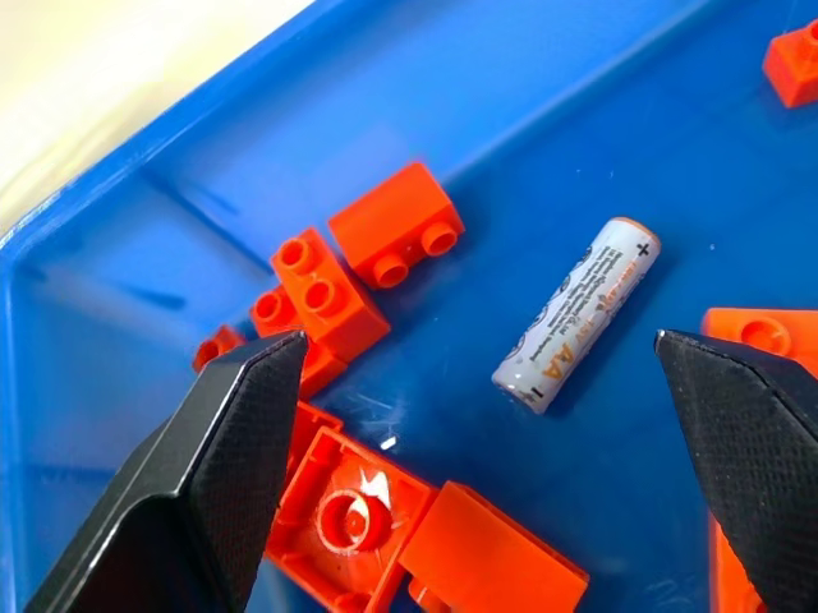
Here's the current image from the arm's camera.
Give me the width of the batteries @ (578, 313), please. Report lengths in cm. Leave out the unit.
1.5
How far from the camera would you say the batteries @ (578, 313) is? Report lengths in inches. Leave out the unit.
5.0
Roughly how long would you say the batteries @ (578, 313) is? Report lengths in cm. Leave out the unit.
5.6
